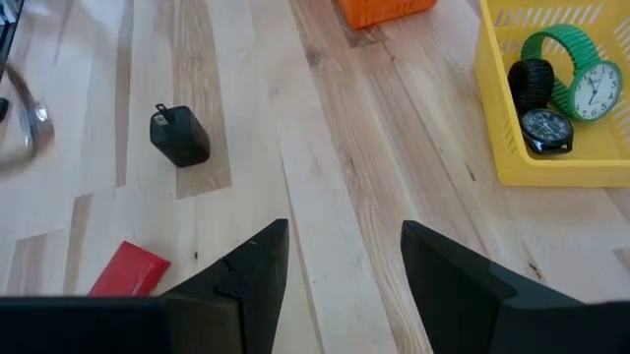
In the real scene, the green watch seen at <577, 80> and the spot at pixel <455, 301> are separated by 23.9 cm, point to point.
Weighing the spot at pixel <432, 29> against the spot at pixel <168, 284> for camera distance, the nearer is the spot at pixel <168, 284>.
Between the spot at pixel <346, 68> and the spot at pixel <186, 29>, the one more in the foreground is the spot at pixel <346, 68>.
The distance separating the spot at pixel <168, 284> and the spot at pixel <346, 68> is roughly 23.6 cm.
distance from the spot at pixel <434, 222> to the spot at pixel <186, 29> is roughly 32.3 cm
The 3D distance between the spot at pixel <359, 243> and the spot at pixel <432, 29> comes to 22.8 cm.
